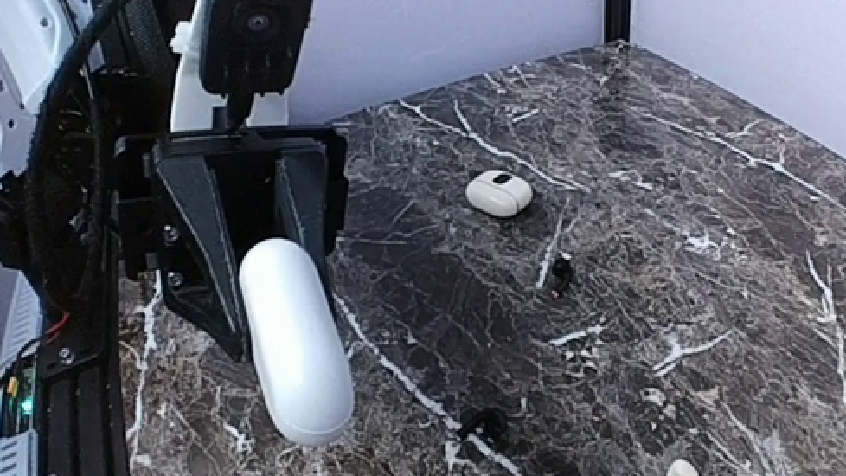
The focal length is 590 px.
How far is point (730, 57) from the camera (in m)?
0.681
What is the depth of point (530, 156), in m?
0.575
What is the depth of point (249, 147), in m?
0.216
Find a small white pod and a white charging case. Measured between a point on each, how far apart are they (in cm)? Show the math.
Small white pod: pixel (303, 373), depth ≈ 15.3 cm
White charging case: pixel (500, 194), depth ≈ 49.1 cm
Gap in the image plane ≈ 10.0 cm
Depth gap = 49.1 - 15.3 = 33.8 cm
Total distance = √(gap in the image plane² + depth gap²) = √(10.0² + 33.8²) = 35.2 cm
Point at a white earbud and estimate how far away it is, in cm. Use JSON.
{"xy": [680, 475], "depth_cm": 30.5}
